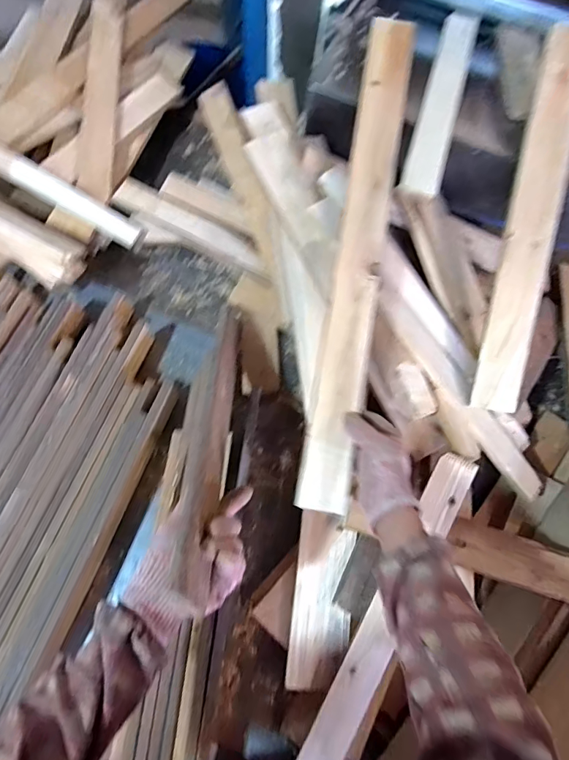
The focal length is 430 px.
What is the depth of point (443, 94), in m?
0.61
